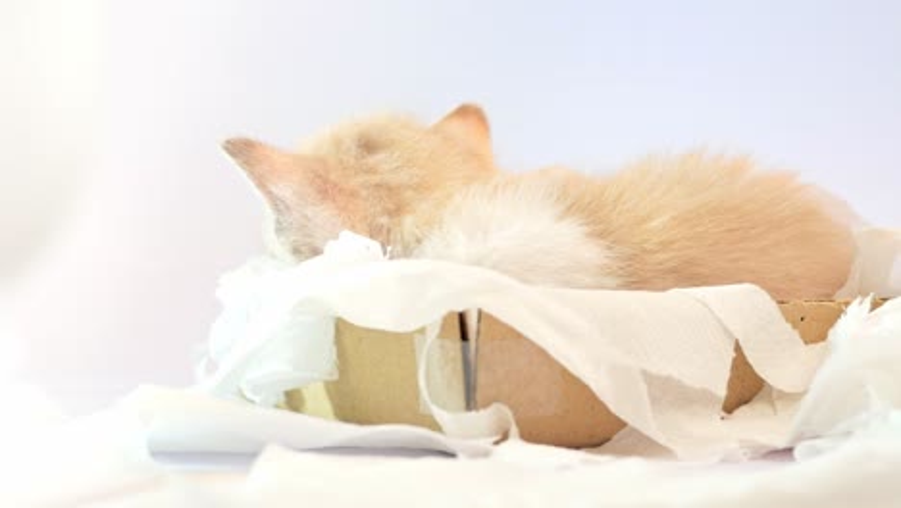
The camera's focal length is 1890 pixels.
Question: How much distance separates the camera from the tissue box (cm)?
Answer: 54.5 centimeters.

